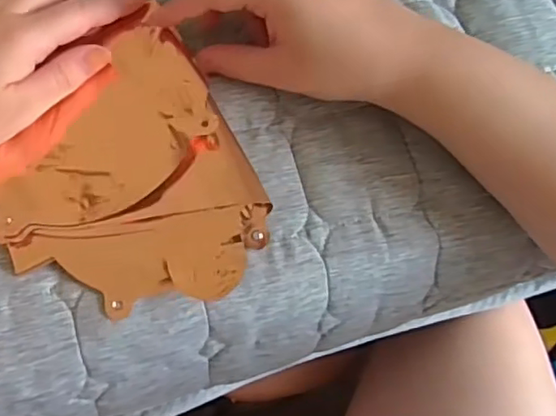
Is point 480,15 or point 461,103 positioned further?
point 480,15

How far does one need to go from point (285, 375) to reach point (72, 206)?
0.334 meters

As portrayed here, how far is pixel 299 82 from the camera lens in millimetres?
316

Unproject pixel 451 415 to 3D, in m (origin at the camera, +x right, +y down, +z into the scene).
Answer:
(0.142, 0.169, 0.556)

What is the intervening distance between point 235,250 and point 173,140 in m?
0.066

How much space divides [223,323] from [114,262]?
6.6 centimetres

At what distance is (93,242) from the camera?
0.305m

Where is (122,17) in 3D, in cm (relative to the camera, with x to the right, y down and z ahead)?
(-9.4, -11.4, 33.5)

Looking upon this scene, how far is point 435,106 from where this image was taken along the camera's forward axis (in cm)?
30.6

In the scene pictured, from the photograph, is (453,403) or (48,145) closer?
(48,145)

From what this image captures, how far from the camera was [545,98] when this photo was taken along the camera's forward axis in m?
0.295

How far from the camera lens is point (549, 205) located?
0.315m

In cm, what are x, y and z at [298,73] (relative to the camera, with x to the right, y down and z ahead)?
(1.0, -7.3, 31.2)

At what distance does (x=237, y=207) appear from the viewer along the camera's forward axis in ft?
1.015

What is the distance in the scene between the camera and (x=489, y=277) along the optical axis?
0.369 metres

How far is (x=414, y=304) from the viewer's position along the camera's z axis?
1.204 ft

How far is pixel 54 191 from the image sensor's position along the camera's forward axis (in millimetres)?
307

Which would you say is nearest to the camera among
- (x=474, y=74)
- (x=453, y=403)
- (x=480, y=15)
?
(x=474, y=74)

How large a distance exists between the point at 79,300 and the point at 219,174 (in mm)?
96

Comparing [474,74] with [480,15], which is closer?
[474,74]

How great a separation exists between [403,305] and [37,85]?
0.240 m

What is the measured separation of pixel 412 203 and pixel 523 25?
139 millimetres

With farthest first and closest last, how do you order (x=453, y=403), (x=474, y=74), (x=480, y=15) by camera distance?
(x=453, y=403) → (x=480, y=15) → (x=474, y=74)
